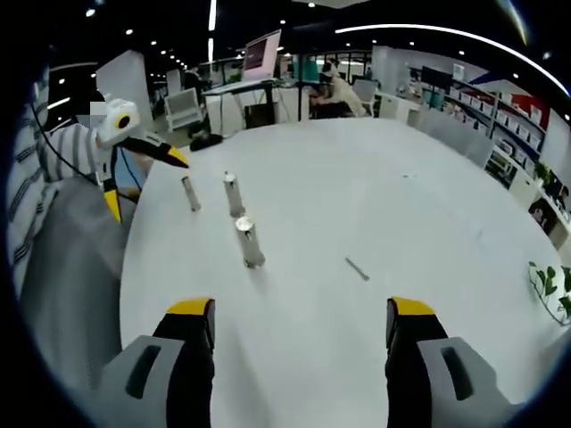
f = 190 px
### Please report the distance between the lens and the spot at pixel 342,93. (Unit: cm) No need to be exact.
192 cm.

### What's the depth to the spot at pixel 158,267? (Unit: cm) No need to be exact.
20 cm.

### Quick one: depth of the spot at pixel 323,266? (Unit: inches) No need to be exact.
9 in.

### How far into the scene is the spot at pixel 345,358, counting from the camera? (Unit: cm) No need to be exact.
14 cm.

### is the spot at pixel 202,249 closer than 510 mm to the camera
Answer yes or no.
Yes.

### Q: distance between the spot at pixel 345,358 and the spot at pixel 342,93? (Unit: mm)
2499 mm.

